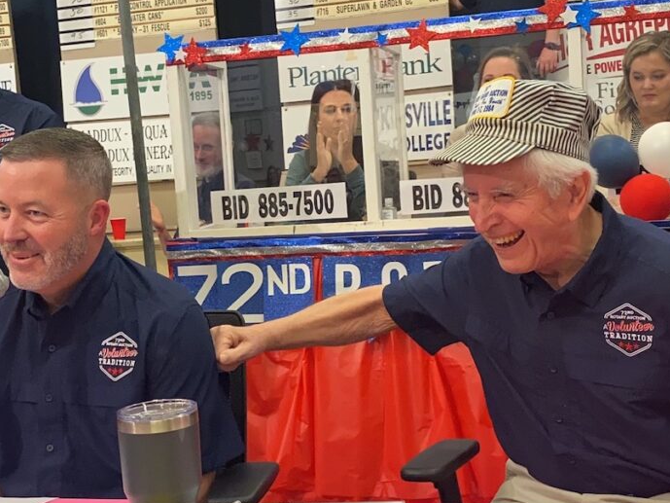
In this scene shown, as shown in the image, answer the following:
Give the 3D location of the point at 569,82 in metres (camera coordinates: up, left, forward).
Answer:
(0.60, -0.83, 3.42)

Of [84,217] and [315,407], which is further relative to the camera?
[315,407]

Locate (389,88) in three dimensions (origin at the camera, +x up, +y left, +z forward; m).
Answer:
(0.63, -0.21, 3.67)

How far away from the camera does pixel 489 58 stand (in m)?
3.70

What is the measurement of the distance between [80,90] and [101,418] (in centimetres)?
413

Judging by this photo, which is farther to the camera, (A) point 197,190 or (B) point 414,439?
(A) point 197,190

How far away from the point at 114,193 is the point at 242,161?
1.89m

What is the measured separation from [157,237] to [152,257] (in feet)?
5.56

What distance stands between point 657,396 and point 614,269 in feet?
0.78

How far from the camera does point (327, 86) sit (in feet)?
12.7

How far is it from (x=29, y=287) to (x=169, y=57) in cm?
201

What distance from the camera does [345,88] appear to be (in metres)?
3.79

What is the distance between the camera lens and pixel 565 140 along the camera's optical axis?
1731 millimetres

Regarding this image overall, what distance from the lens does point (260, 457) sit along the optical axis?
3306 millimetres

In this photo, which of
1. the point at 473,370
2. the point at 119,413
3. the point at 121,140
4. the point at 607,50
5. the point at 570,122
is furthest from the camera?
the point at 121,140

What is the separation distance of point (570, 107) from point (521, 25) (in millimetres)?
1767

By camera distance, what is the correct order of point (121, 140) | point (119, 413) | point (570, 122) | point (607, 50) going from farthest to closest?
point (121, 140), point (607, 50), point (570, 122), point (119, 413)

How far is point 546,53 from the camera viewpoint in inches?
140

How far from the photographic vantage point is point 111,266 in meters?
2.01

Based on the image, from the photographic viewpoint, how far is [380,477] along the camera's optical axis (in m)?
3.28

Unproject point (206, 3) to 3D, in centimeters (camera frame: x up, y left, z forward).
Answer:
(141, 73, 541)

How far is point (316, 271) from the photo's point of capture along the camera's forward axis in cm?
349
